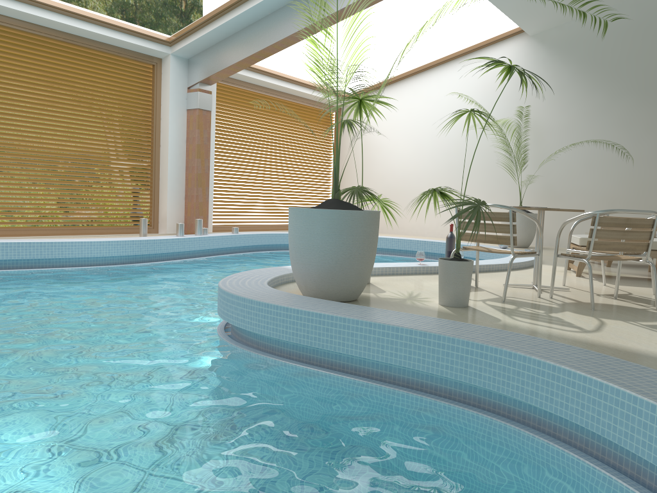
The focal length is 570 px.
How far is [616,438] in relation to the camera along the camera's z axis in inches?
80.6

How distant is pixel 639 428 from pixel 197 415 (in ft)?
5.66

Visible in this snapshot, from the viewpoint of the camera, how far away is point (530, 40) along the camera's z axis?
11.3 meters

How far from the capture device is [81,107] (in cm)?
894

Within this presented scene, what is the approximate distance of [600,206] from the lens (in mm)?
10652

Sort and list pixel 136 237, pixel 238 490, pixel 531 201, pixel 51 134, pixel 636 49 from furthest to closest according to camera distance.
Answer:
pixel 531 201 > pixel 636 49 > pixel 51 134 > pixel 136 237 > pixel 238 490

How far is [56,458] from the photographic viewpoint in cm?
203

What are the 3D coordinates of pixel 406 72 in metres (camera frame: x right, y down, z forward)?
(1.75, -3.91, 12.80)

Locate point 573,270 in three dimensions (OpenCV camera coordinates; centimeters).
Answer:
(295, 29, 683)

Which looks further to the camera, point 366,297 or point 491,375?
point 366,297

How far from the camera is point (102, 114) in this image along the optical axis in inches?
363

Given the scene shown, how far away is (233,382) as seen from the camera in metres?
2.94

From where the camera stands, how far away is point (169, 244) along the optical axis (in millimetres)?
8097

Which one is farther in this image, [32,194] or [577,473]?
[32,194]

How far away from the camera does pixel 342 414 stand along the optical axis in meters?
2.57

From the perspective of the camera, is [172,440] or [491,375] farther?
[491,375]

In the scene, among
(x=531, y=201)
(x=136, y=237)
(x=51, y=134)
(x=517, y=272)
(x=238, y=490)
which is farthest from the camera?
(x=531, y=201)

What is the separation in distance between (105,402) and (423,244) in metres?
8.12

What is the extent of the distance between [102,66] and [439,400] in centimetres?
844

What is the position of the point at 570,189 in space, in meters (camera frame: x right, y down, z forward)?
(4.65, -1.09, 10.96)

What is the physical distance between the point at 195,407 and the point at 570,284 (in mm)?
4194

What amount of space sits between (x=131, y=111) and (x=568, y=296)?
775 cm

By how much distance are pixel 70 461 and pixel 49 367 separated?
3.96 ft
